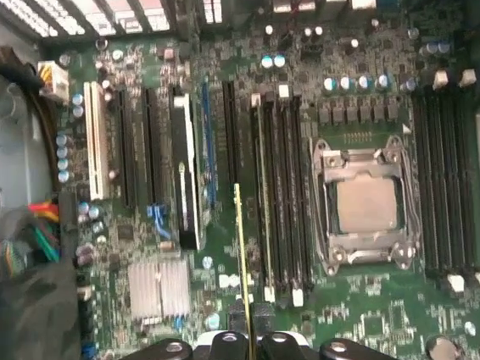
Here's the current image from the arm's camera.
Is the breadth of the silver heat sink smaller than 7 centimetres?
yes

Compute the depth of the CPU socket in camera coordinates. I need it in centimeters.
About 24.9 centimetres from the camera.

